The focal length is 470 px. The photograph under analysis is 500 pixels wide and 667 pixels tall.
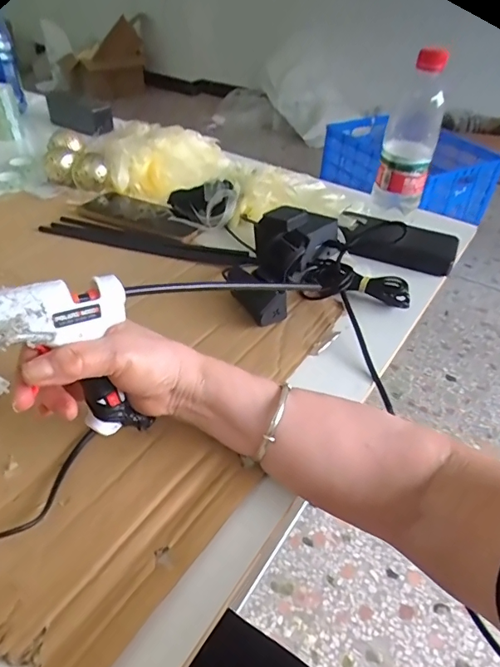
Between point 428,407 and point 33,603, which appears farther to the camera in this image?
point 428,407

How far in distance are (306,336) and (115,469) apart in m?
0.22

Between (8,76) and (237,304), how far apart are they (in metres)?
0.85

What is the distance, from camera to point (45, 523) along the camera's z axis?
0.31m

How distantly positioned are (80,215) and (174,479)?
0.43 metres

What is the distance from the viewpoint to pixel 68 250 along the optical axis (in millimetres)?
579

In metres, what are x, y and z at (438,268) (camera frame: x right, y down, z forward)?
(0.227, -0.079, 0.564)

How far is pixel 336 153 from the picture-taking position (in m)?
2.48

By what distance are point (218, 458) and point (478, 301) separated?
1.83 meters

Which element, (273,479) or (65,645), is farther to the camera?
(273,479)

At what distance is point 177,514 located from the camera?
321mm

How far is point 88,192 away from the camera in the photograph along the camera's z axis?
70.0 cm

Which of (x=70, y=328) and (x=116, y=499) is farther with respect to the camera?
(x=116, y=499)

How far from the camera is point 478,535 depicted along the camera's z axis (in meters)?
0.28

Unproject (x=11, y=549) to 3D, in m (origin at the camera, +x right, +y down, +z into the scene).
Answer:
(-0.153, 0.138, 0.298)

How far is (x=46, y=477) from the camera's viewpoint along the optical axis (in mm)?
336

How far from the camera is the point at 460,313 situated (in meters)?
1.82

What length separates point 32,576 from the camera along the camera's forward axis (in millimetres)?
289

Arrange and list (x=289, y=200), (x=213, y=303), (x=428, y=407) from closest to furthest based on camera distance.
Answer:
(x=213, y=303), (x=289, y=200), (x=428, y=407)

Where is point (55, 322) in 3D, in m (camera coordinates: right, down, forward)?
(-0.117, -0.007, 0.281)

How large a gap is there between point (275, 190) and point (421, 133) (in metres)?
0.21

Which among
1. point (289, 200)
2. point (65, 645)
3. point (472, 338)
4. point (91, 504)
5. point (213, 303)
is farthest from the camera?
point (472, 338)

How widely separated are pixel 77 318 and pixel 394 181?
467 millimetres
